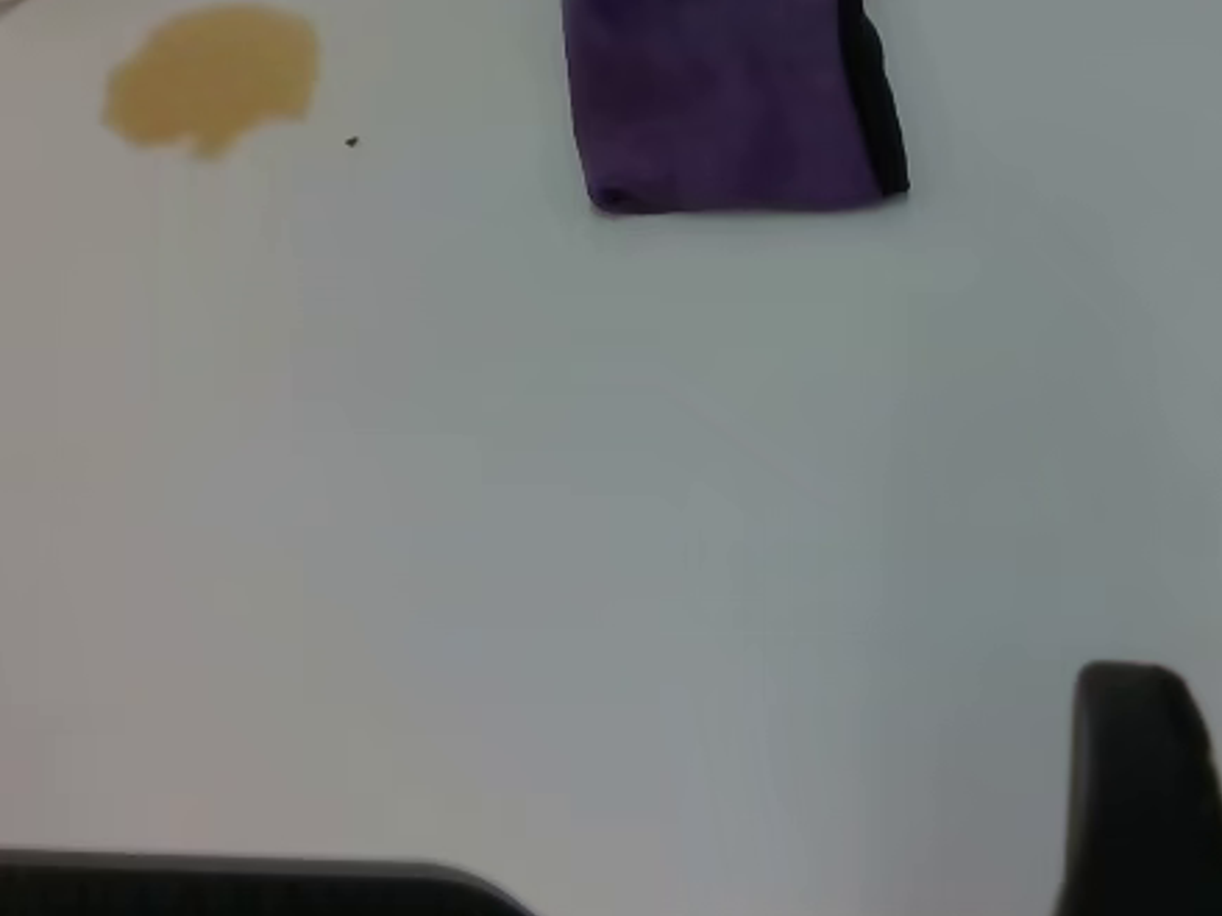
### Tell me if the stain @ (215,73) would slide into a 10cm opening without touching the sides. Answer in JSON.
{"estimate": true}

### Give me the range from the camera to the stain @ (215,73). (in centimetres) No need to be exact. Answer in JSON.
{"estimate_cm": 61}

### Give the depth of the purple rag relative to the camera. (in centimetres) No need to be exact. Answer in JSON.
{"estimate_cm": 60}

